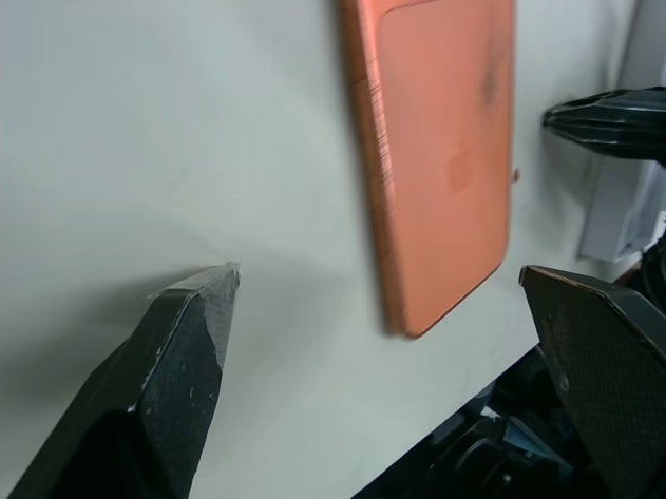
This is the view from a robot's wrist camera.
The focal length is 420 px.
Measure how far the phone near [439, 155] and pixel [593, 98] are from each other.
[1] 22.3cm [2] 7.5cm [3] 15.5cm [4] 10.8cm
4
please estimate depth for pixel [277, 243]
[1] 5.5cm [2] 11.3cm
2
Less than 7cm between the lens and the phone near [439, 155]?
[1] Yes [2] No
2
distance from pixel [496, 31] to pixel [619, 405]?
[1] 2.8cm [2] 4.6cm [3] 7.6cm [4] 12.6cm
4
